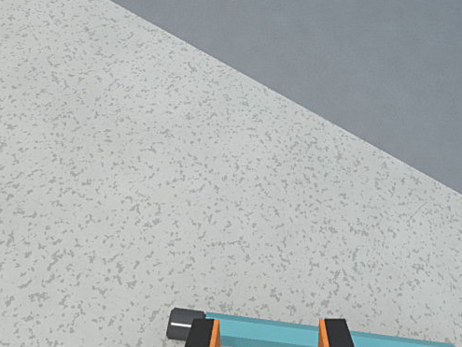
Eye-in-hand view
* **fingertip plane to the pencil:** 13 millimeters
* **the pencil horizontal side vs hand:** Right
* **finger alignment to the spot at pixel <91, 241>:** 63 millimeters left and 10 millimeters up
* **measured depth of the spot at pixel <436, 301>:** 142 millimeters
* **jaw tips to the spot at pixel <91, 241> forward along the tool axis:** 32 millimeters
